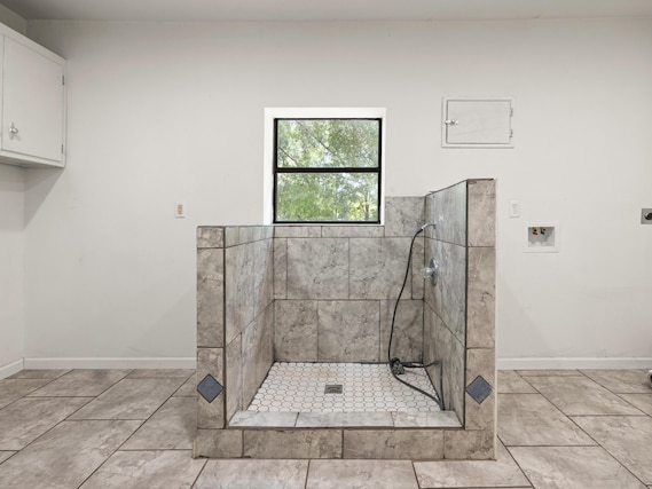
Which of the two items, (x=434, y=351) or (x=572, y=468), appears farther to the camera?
(x=434, y=351)

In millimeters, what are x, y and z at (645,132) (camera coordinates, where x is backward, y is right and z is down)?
(-2684, 2162, -759)

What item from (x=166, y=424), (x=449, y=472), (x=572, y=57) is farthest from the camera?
(x=572, y=57)

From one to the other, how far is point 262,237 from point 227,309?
0.79m

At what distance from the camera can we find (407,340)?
276 centimetres

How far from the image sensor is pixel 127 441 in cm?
187

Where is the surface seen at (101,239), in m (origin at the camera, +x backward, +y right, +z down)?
(-2.84, -1.54, -0.03)

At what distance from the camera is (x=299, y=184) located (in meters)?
3.02

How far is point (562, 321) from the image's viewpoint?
9.02 ft

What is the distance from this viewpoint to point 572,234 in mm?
2729

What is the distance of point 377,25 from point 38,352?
3213mm

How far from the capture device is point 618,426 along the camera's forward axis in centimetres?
193

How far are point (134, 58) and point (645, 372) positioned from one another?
13.3ft

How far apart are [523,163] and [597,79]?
0.75 m

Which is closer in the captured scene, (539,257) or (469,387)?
(469,387)

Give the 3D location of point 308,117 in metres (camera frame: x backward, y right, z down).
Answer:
(-2.95, -0.12, -0.92)

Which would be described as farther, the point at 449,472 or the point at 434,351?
the point at 434,351

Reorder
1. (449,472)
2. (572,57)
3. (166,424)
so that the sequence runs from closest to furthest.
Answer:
(449,472) → (166,424) → (572,57)

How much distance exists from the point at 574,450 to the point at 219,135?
8.73ft

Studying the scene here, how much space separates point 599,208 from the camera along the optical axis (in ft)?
8.90

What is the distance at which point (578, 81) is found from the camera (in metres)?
2.70

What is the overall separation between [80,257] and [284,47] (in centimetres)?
200

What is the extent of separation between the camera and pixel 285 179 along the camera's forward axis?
3.02 metres
